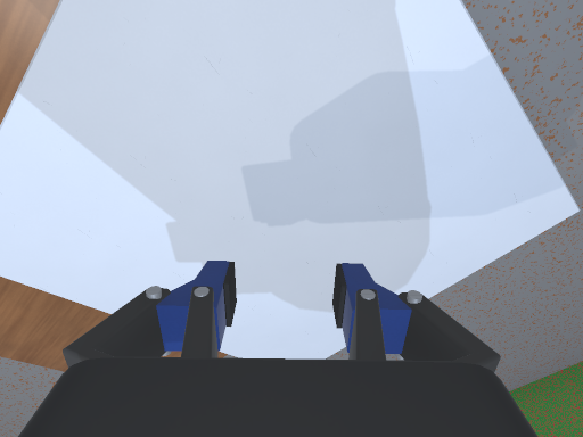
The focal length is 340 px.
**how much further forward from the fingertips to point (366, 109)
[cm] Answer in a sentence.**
Along the gripper's pointing direction, point (366, 109) lies ahead of the fingertips by 3.2 centimeters.

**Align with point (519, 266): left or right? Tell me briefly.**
To center on point (519, 266), the arm must translate right.

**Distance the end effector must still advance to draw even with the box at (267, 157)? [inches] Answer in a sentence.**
The forward offset of the box at (267, 157) from the gripper's fingertips along the gripper's axis is 1.3 inches.

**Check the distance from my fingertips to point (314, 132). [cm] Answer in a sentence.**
From the end effector fingertips to point (314, 132) it is 6.2 centimeters.

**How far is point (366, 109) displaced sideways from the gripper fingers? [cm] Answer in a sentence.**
Centering the tool tip on point (366, 109) calls for a sideways translation of 3.3 centimeters to the right.

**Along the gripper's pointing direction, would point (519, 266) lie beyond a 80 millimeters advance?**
yes

